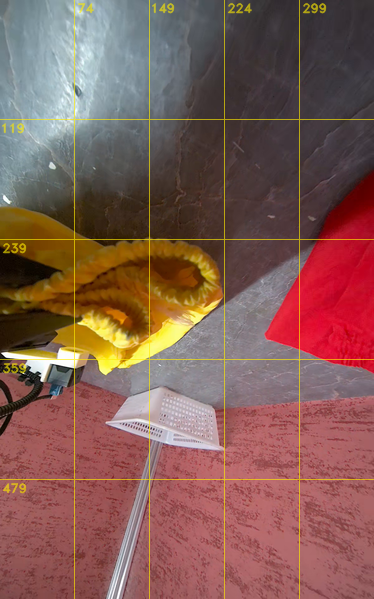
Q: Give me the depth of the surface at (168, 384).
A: 0.609m
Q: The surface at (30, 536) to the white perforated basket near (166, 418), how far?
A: 0.542m
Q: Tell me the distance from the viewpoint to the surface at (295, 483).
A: 0.430m
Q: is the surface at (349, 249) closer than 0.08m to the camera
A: no
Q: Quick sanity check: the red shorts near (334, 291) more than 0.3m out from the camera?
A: no
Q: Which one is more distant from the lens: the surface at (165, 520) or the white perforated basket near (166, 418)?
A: the surface at (165, 520)
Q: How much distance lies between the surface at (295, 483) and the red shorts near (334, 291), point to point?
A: 0.458m
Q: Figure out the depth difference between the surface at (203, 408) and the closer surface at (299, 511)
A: 0.245m
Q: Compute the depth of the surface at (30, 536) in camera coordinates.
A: 0.616m
